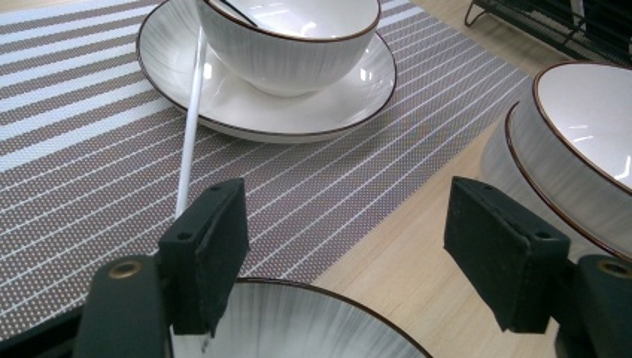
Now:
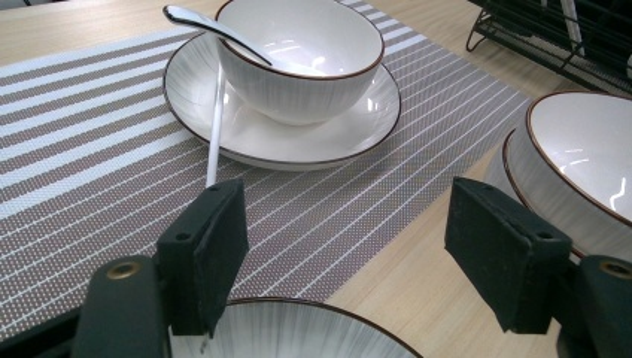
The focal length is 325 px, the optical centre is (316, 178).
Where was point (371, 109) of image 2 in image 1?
[365, 80]
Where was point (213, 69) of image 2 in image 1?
[193, 32]
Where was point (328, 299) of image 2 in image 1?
[316, 279]
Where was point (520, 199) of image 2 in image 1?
[524, 175]
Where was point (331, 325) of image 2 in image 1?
[318, 308]
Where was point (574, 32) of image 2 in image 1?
[577, 7]
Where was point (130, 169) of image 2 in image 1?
[101, 139]
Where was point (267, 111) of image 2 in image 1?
[252, 77]
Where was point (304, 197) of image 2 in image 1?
[292, 173]
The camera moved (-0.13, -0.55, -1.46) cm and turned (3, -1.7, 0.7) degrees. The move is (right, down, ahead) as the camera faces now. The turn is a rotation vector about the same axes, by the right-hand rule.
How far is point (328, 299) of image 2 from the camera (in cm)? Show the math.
Same point in image 1: (316, 279)
Lens distortion: small
Without the rotation = (316, 279) rotated by (-3, 1.7, -0.7) degrees = (327, 298)
Shift in x = 327 - 328 = -1 px, too small to triangulate
Depth ≈ 18.2 cm
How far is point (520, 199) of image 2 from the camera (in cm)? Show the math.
Same point in image 1: (524, 175)
Lens distortion: small
Without the rotation = (524, 175) rotated by (-3, 1.7, -0.7) degrees = (538, 189)
Shift in x = 538 - 520 = 18 px
Pixels from centre = 538 - 316 = 222 px
Depth = (focal length · move right - pixels from centre · move ahead) / shift = (325 · (-0.13) - 222 · (-1.46)) / 18 = (-42.25 - (-324.12)) / 18 = 281.87 / 18 = 15.7 cm
